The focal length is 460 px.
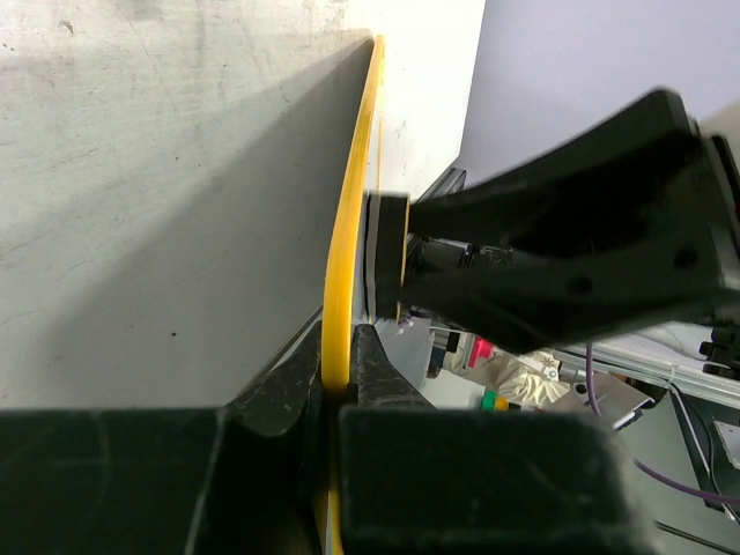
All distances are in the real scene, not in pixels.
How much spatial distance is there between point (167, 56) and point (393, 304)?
130 mm

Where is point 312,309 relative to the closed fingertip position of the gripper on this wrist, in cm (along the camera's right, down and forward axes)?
(-3.1, 0.4, 18.9)

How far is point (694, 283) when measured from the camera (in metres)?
0.141

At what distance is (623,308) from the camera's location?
0.550 ft

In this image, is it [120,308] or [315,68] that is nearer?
[120,308]

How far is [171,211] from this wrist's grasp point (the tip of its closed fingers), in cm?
8.7

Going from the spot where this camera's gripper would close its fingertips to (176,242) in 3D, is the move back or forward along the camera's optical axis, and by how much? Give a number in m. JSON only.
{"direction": "forward", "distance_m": 0.036}

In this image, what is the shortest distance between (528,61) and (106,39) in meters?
0.706

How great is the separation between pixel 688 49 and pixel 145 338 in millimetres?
773

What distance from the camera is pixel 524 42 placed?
68.4cm

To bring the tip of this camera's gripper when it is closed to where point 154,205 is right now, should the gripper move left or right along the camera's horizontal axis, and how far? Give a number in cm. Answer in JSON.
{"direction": "left", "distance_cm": 7.2}

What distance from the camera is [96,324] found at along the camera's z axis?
158 mm

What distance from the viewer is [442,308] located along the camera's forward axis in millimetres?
204

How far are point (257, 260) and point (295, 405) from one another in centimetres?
17.5

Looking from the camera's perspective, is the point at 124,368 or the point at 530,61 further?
the point at 530,61

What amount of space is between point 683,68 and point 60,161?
78.3 centimetres

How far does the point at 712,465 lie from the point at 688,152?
838mm

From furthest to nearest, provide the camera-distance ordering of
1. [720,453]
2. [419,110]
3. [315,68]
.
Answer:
[720,453], [419,110], [315,68]

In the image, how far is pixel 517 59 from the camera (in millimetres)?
699

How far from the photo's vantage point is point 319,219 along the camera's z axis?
309mm

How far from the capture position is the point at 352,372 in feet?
0.326

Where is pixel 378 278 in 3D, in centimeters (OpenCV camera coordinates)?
(0.7, -0.2, 19.1)

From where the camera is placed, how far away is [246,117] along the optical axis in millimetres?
207

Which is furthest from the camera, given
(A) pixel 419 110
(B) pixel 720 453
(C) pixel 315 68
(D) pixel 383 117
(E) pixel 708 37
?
(B) pixel 720 453

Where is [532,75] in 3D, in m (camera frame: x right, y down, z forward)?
(0.267, -0.322, 0.703)

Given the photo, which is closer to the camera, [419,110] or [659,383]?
[419,110]

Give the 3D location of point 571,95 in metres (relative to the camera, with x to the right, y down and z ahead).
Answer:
(0.327, -0.289, 0.698)
